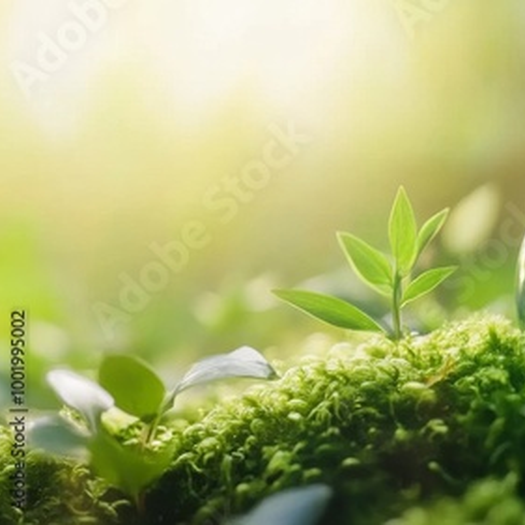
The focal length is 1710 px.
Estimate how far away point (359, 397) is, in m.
0.44
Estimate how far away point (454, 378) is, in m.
0.45
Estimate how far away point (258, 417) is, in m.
0.45
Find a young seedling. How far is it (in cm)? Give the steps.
Location: (133, 402)
Edge pixels: (38, 447), (264, 357)
Span in the image = √((264 - 38)² + (447 - 357)²) = 243 px
Real span ≈ 6.0 cm
Distance from the camera = focal length · real span / span in the image = 1710 · 6.0 / 243 = 42.2 cm
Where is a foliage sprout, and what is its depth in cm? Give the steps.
Location: (380, 273)
Edge pixels: (320, 320), (447, 212)
Span in the image = √((447 - 320)² + (320 - 212)²) = 167 px
Real span ≈ 4.7 cm
Distance from the camera = focal length · real span / span in the image = 1710 · 4.7 / 167 = 48.1 cm
